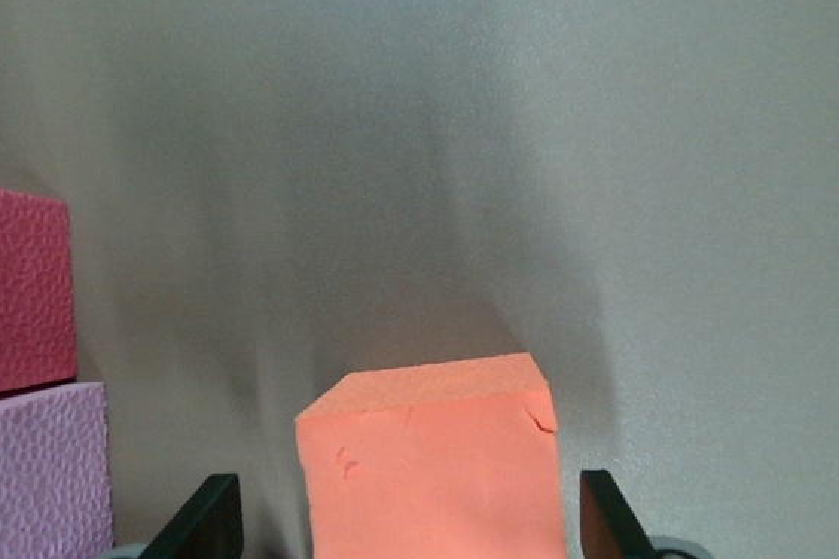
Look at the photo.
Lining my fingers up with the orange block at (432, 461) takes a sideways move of 0.7 cm right.
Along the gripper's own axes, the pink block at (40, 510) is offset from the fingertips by 10.4 cm left, 0.7 cm down and 0.4 cm back.
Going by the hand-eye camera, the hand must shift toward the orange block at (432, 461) up.
